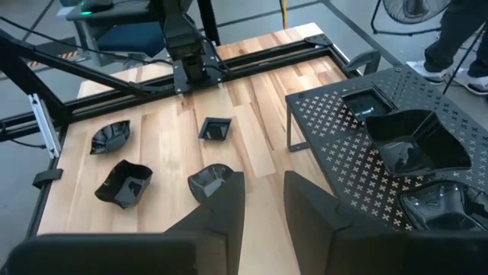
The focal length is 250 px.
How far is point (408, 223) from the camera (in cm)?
25.9
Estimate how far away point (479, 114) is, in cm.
147.6
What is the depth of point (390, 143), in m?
0.319
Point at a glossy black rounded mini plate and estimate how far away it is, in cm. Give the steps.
Pixel: (109, 140)
Edges: (91, 144), (130, 131)
Size in the image = √((130 − 91)² + (144 − 131)²) = 41 px
True size ≈ 8.8 cm
Depth = focal length × true size ÷ size in the image = 250 × 8.8 ÷ 41 = 53.7 cm
